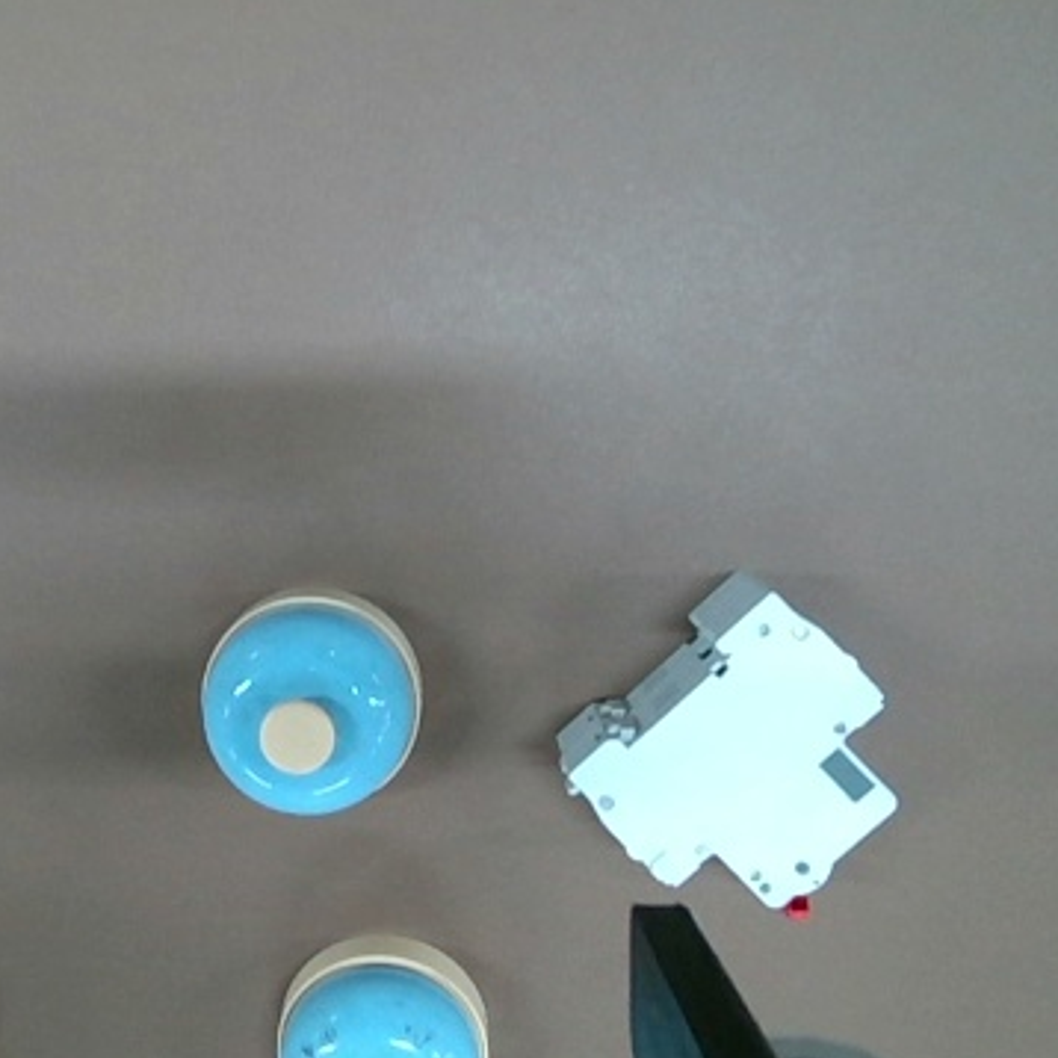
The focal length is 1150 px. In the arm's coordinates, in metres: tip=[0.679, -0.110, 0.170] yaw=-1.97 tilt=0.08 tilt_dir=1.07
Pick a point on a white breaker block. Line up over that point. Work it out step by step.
White breaker block: pixel (725, 758)
Going straight down, the gripper lands at: (366, 673)
Gap right in the image ~ 0.095 m
Gap up in the image ~ -0.022 m
Image right, in the arm's axes = (cos(yaw), sin(yaw)) = (cos(-1.97), sin(-1.97)) = (-0.389, -0.921)
Image up, in the arm's axes = (-sin(yaw), cos(yaw)) = (0.921, -0.389)
Move = gap right * image right + gap up * image up = 0.095 * (-0.389, -0.921) + (-0.022) * (0.921, -0.389) = (-0.057, -0.079) m
Goal = tip + move = (0.679, -0.110) + (-0.057, -0.079) = (0.622, -0.189) m
Length of the move = sqrt((-0.057)**2 + (-0.079)**2) = 0.097 m
Lined up before moving (within 0.02 m)? 0.097 >= 0.02, so no
